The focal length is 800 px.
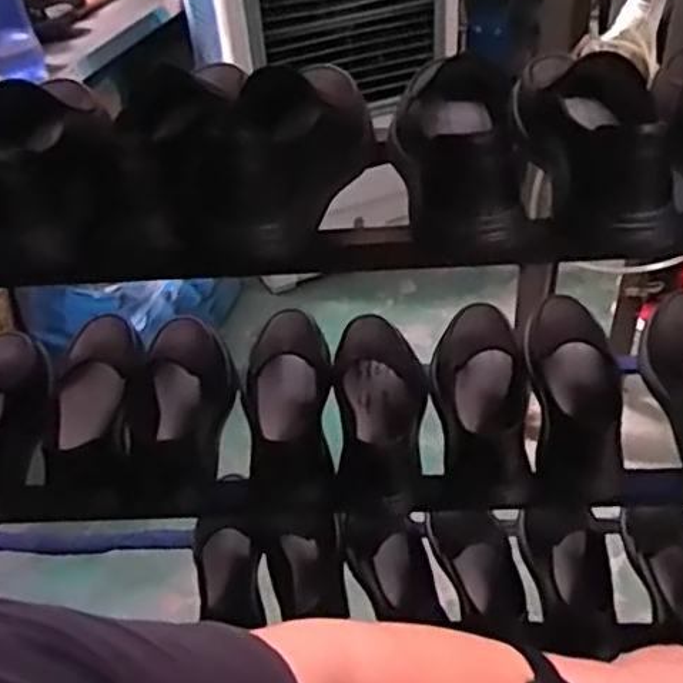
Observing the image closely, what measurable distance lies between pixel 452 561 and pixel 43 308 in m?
1.12

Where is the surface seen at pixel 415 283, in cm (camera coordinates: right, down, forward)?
(20.1, -15.9, 217.8)

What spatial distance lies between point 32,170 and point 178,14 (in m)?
1.62

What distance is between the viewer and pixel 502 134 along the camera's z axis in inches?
21.24

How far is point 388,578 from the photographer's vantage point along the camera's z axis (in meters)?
1.01

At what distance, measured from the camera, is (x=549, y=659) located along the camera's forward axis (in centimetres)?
52.0

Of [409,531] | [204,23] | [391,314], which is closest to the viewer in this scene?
[409,531]

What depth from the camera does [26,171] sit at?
22.68 inches

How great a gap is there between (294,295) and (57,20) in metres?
0.89

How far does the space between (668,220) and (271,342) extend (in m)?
0.48

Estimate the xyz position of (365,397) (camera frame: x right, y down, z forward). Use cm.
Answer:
(2.7, 6.3, 90.1)

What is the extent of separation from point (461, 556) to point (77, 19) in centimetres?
154.3

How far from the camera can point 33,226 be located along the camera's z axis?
0.59 m

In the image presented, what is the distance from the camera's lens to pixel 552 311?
0.91 m

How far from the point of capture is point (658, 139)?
21.11 inches

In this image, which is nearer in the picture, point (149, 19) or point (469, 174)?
point (469, 174)

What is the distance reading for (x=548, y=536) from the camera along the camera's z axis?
1013mm

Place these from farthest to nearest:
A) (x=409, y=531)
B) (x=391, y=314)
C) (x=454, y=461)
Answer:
(x=391, y=314), (x=409, y=531), (x=454, y=461)

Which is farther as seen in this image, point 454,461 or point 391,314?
point 391,314

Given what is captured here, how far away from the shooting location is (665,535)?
1072mm

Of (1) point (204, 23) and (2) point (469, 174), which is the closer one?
(2) point (469, 174)

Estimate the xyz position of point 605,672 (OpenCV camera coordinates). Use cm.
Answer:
(17.5, 21.9, 52.7)

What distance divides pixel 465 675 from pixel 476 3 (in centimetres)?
202.5
